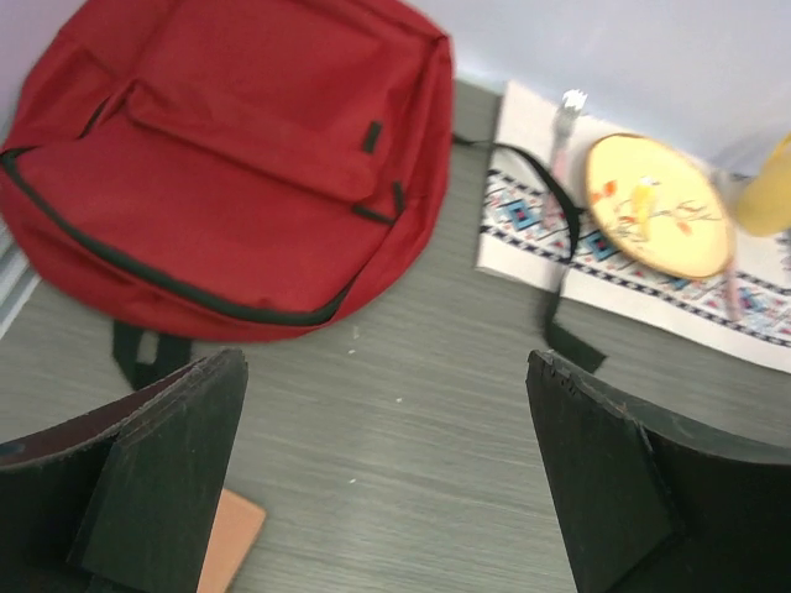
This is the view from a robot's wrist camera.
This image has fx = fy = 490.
Check whether the black zipper at [155, 277] sits less than 30 cm away from the jaw tips.
yes
Check whether the bag at [224, 172] sits less than 20 cm away from the jaw tips.
no
